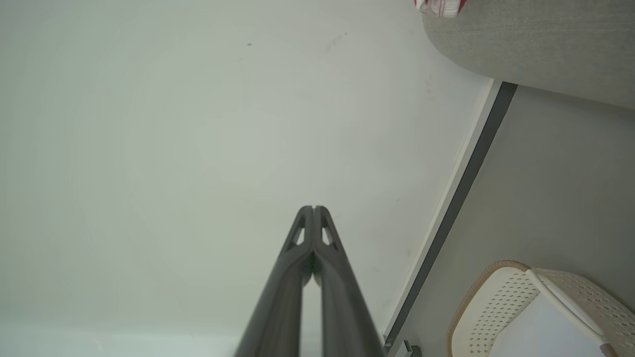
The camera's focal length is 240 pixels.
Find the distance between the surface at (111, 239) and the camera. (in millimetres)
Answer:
about 682 mm
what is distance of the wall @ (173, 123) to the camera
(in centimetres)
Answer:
about 53.5 cm
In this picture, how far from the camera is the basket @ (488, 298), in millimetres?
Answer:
about 455 mm
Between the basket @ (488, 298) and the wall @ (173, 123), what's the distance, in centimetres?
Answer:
about 74.4 cm
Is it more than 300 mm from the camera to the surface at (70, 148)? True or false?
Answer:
true
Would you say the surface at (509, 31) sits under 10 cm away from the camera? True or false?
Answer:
false
